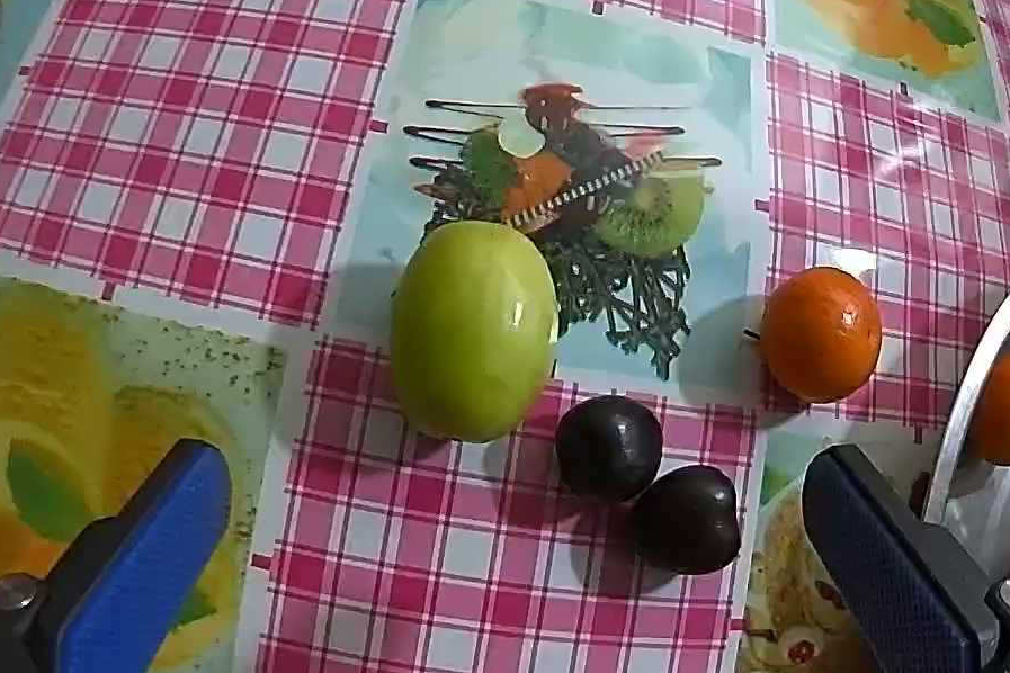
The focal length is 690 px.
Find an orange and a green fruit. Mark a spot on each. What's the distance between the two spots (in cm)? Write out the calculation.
Orange: at (821, 321), depth ~ 16.2 cm
Green fruit: at (476, 295), depth ~ 14.7 cm
Gap across the image ~ 8.6 cm
Depth gap = 16.2 - 14.7 = 1.5 cm
Total distance = sqrt(gap across the image**2 + depth gap**2) = sqrt(8.6**2 + 1.5**2) = 8.7 cm
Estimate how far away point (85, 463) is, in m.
0.152
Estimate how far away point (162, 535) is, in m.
0.082
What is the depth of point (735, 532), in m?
0.152
